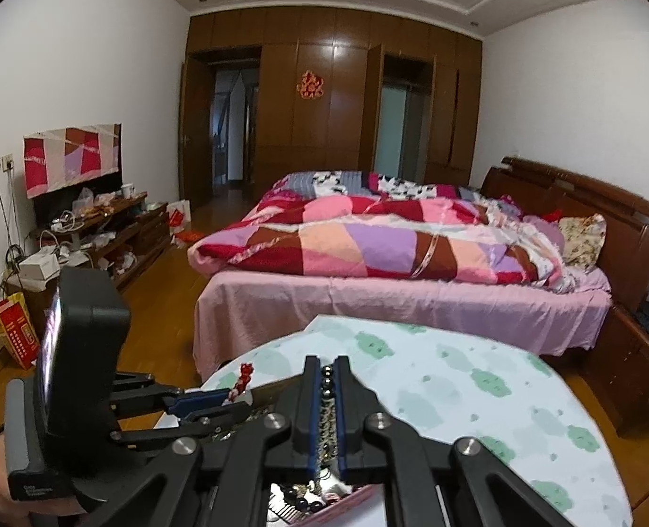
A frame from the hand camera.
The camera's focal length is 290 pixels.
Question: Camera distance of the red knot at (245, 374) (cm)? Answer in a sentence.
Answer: From the viewpoint of this photo, the red knot at (245, 374) is 21.0 centimetres away.

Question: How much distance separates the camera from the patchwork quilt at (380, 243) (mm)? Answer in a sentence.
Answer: The patchwork quilt at (380, 243) is at a depth of 969 millimetres.

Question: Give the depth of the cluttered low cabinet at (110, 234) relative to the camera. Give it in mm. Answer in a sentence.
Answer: Seen from the camera, the cluttered low cabinet at (110, 234) lies at a depth of 1408 millimetres.

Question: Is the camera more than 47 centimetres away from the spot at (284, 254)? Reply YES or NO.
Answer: YES

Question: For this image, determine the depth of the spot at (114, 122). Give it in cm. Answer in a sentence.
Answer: The camera is separated from the spot at (114, 122) by 160.4 centimetres.

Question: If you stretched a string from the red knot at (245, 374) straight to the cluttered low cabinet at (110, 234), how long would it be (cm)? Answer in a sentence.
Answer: The actual distance between the red knot at (245, 374) and the cluttered low cabinet at (110, 234) is close to 174.5 centimetres.

